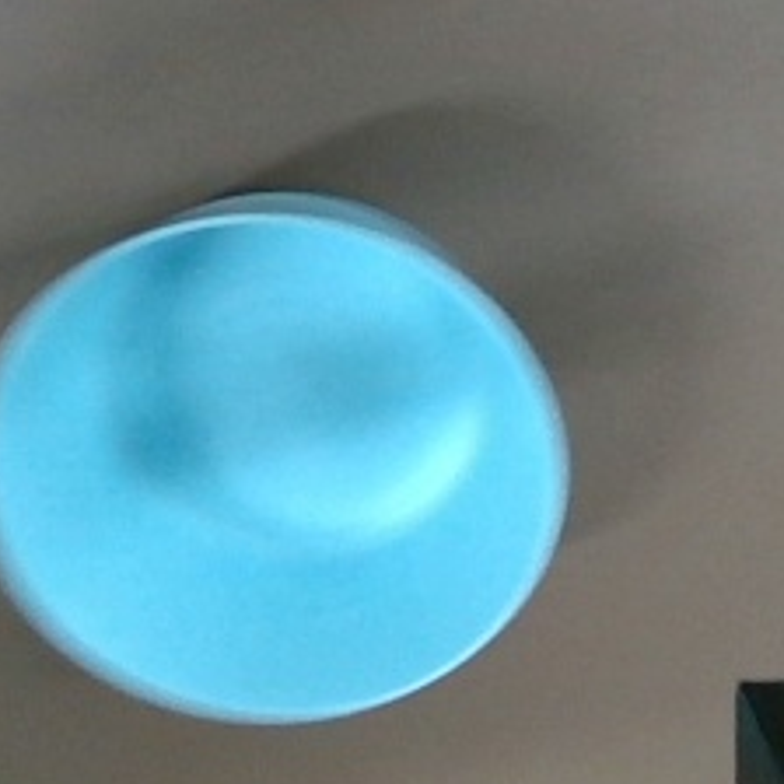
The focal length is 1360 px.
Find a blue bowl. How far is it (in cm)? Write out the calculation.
Position in the image: (267, 442)
Endpoints: (150, 232), (385, 701)
Apparent size = sqrt((385 - 150)**2 + (701 - 232)**2) = 525 px
Actual size ~ 11.4 cm
Distance from the camera = focal length * actual size / apparent size = 1360 * 11.4 / 525 = 29.5 cm
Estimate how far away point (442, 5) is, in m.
0.286
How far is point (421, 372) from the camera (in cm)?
31.1
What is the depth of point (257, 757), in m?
0.355
